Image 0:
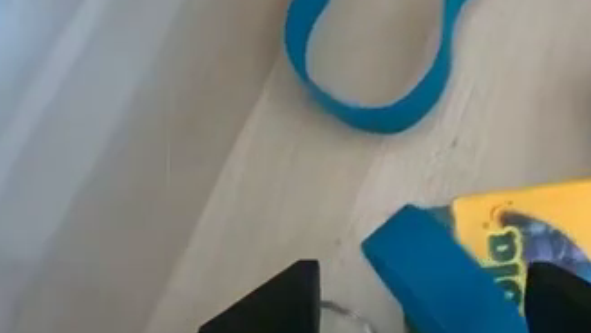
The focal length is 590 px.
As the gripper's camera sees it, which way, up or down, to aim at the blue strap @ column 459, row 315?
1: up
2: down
2: down
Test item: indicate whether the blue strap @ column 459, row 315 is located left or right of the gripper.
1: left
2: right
2: right
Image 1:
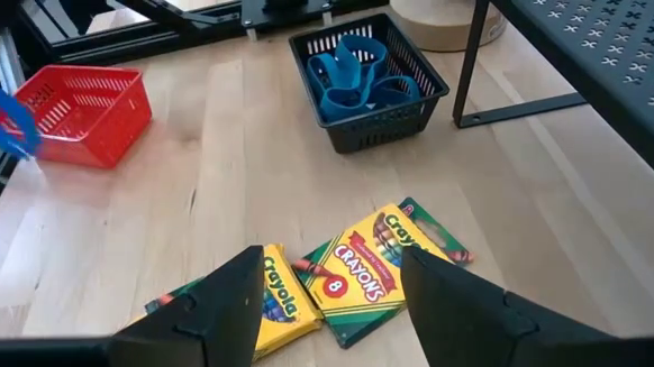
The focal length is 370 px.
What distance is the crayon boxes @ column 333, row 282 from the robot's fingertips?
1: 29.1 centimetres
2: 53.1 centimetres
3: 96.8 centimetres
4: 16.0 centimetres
4: 16.0 centimetres
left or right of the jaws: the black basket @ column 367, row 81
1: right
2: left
1: right
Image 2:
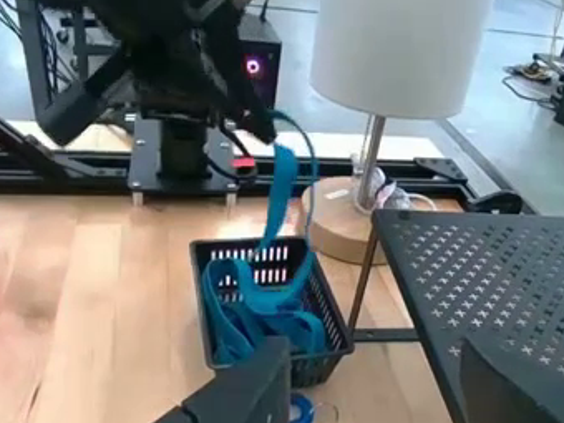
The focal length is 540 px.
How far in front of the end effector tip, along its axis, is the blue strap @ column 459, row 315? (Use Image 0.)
1.8 centimetres
